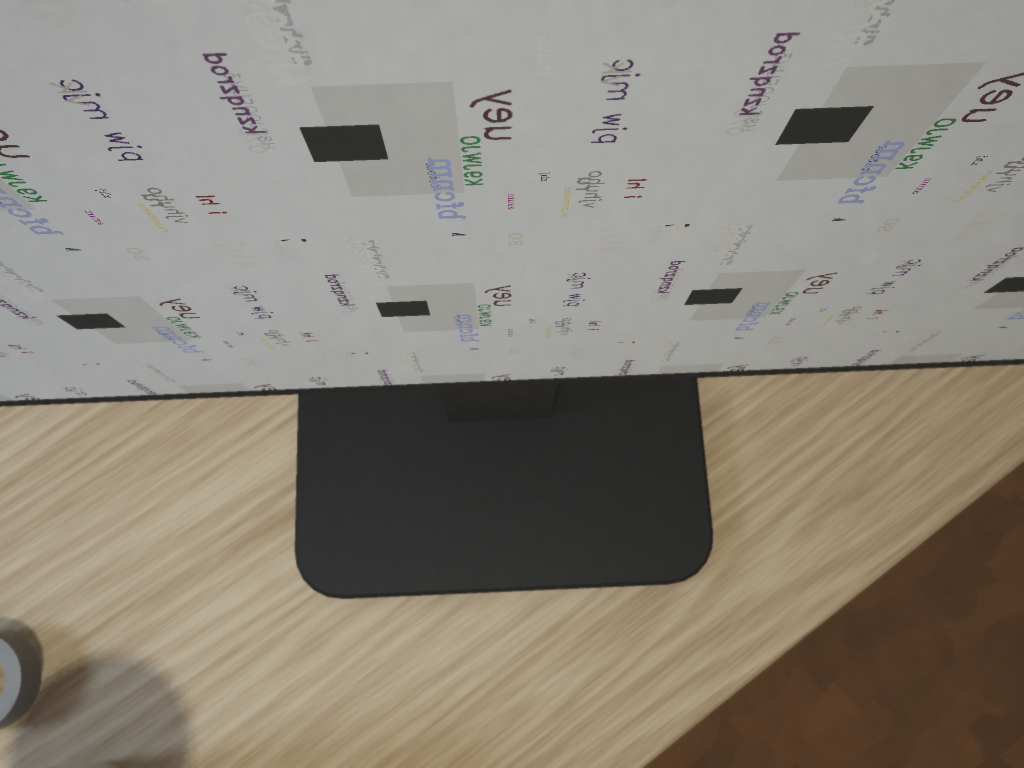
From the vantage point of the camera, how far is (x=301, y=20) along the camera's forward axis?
0.432 ft

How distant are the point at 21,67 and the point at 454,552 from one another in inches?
13.23

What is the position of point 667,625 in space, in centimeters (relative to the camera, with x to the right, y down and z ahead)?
(8.1, 12.6, 44.1)

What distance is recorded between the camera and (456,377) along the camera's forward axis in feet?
1.100

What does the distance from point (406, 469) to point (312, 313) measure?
0.205 meters

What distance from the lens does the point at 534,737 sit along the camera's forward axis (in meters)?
0.427

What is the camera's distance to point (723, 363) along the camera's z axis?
332 mm

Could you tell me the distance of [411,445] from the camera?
1.495 feet

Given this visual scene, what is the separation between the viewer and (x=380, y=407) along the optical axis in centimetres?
46.1

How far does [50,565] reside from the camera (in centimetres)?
44.9

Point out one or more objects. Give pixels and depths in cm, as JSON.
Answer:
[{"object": "monitor", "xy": [502, 244], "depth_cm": 21.5}]

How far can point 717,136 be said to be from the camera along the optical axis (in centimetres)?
17.0

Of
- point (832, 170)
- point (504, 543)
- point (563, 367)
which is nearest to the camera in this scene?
point (832, 170)

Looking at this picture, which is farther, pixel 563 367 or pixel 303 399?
pixel 303 399

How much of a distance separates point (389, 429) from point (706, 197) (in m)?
0.293

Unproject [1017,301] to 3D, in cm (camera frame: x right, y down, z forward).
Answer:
(16.5, -2.7, 27.6)

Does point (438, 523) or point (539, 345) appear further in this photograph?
point (438, 523)

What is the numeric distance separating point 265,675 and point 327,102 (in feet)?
1.175
